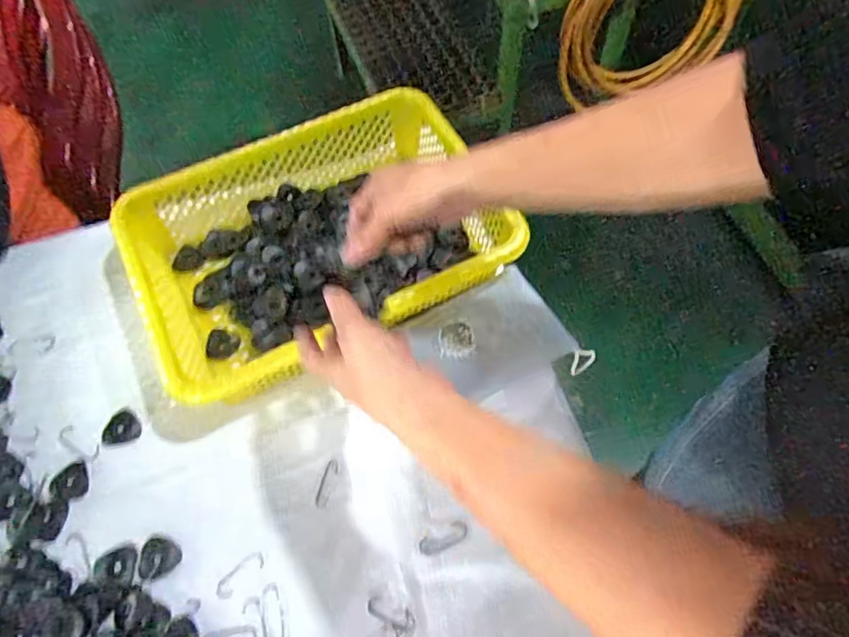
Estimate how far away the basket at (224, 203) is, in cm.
58.7
